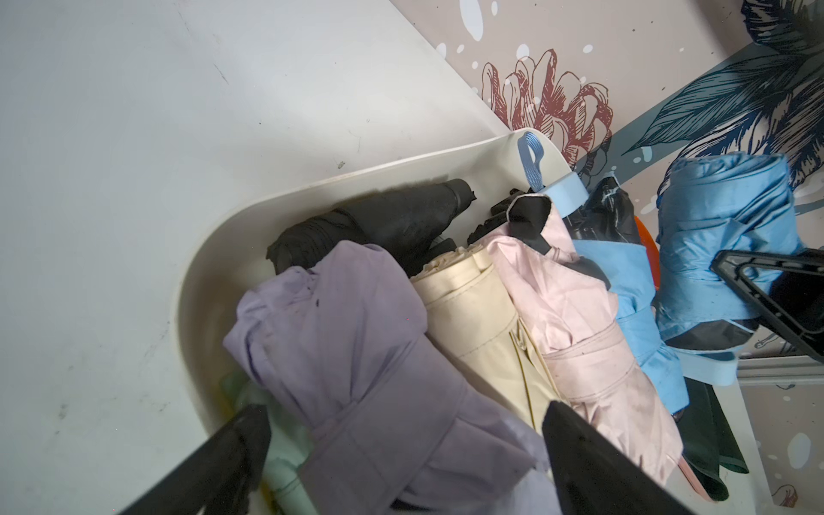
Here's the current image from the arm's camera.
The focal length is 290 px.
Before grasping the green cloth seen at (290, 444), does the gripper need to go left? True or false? true
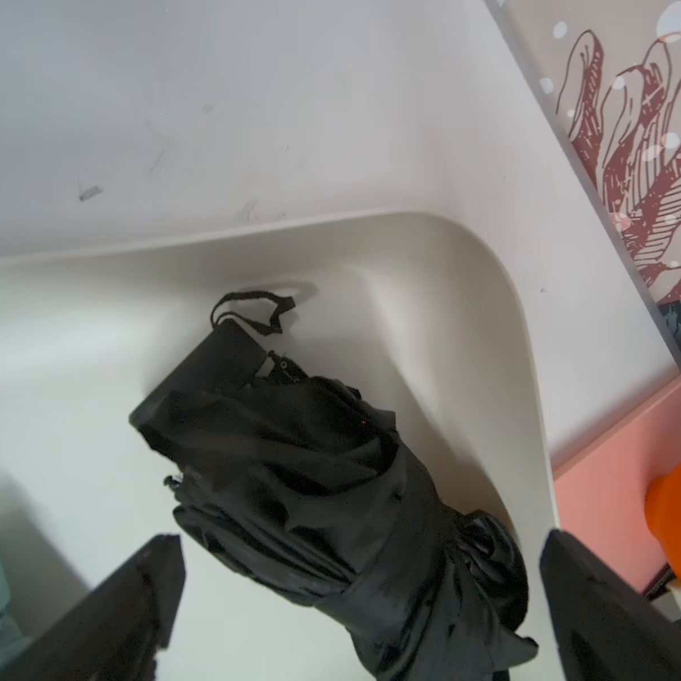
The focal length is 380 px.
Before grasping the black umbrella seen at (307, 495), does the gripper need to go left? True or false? true
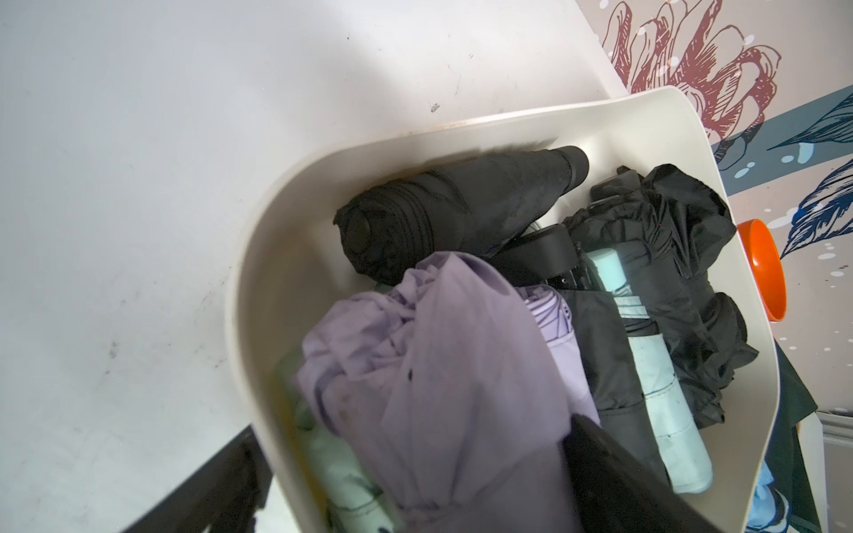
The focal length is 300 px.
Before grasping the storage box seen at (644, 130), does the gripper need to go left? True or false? false
